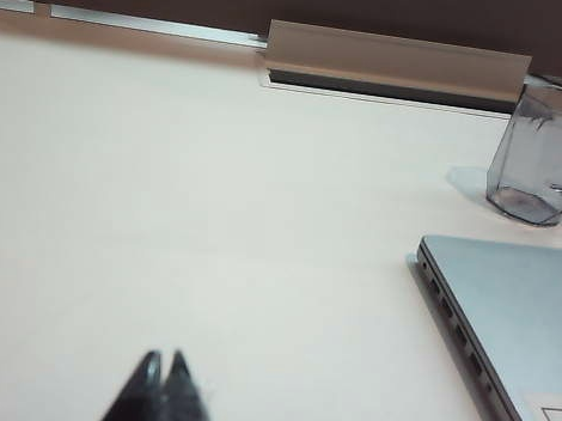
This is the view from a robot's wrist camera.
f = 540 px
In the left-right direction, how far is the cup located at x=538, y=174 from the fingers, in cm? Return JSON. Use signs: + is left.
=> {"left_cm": -26.9}
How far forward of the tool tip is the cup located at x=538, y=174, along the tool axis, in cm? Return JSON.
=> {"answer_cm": 32.3}
